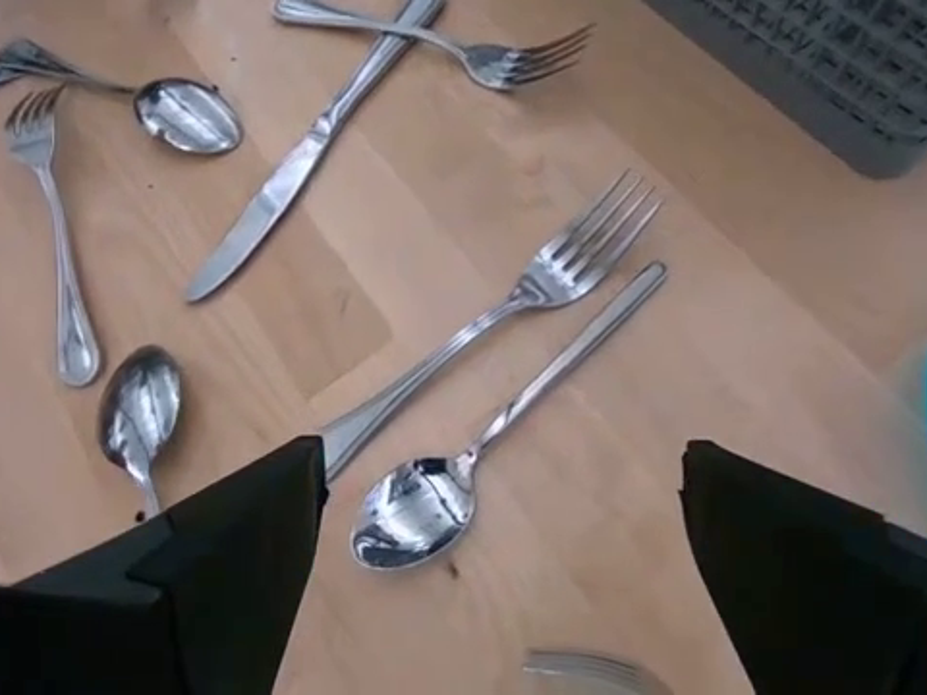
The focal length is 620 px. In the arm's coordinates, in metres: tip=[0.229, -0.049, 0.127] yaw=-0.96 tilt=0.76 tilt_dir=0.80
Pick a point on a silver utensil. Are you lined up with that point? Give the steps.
Silver utensil: pixel (418, 504)
Going straight down, the gripper lands at: (538, 531)
Error right in the picture ≈ -0.042 m
Error up in the picture ≈ 0.008 m
Picture right, in the arm's axes = (cos(yaw), sin(yaw)) = (cos(-0.96), sin(-0.96)) = (0.574, -0.819)
Picture up, in the arm's axes = (-sin(yaw), cos(yaw)) = (0.819, 0.574)
Move = error right × picture right + error up × picture up = -0.042 × (0.574, -0.819) + 0.008 × (0.819, 0.574) = (-0.018, 0.039) m
Target = tip + move = (0.229, -0.049) + (-0.018, 0.039) = (0.211, -0.010) m
Length of the move = √((-0.018)² + 0.039²) = 0.043 m
Lined up (within 0.02 m)? 0.043 ≥ 0.02, so no
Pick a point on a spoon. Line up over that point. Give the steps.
Spoon: pixel (140, 408)
Going straight down, the gripper lands at: (538, 531)
Error right in the picture ≈ -0.167 m
Error up in the picture ≈ 0.053 m
Picture right, in the arm's axes = (cos(yaw), sin(yaw)) = (cos(-0.96), sin(-0.96)) = (0.574, -0.819)
Picture up, in the arm's axes = (-sin(yaw), cos(yaw)) = (0.819, 0.574)
Move = error right × picture right + error up × picture up = -0.167 × (0.574, -0.819) + 0.053 × (0.819, 0.574) = (-0.052, 0.167) m
Target = tip + move = (0.229, -0.049) + (-0.052, 0.167) = (0.177, 0.118) m
Length of the move = √((-0.052)² + 0.167²) = 0.175 m
Lined up before moving (within 0.02 m)? 0.175 ≥ 0.02, so no
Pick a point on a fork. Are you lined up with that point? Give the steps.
Fork: pixel (31, 118)
Going straight down, the gripper lands at: (538, 531)
Error right in the picture ≈ -0.256 m
Error up in the picture ≈ 0.216 m
Picture right, in the arm's axes = (cos(yaw), sin(yaw)) = (cos(-0.96), sin(-0.96)) = (0.574, -0.819)
Picture up, in the arm's axes = (-sin(yaw), cos(yaw)) = (0.819, 0.574)
Move = error right × picture right + error up × picture up = -0.256 × (0.574, -0.819) + 0.216 × (0.819, 0.574) = (0.030, 0.334) m
Target = tip + move = (0.229, -0.049) + (0.030, 0.334) = (0.259, 0.285) m
Length of the move = √(0.030² + 0.334²) = 0.335 m
Lined up (within 0.02 m)? 0.335 ≥ 0.02, so no
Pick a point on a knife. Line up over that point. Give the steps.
Knife: pixel (269, 205)
Going straight down, the gripper lands at: (538, 531)
Error right in the picture ≈ -0.119 m
Error up in the picture ≈ 0.153 m
Picture right, in the arm's axes = (cos(yaw), sin(yaw)) = (cos(-0.96), sin(-0.96)) = (0.574, -0.819)
Picture up, in the arm's axes = (-sin(yaw), cos(yaw)) = (0.819, 0.574)
Move = error right × picture right + error up × picture up = -0.119 × (0.574, -0.819) + 0.153 × (0.819, 0.574) = (0.057, 0.185) m
Target = tip + move = (0.229, -0.049) + (0.057, 0.185) = (0.286, 0.136) m
Length of the move = √(0.057² + 0.185²) = 0.194 m
Lined up before moving (within 0.02 m)? 0.194 ≥ 0.02, so no
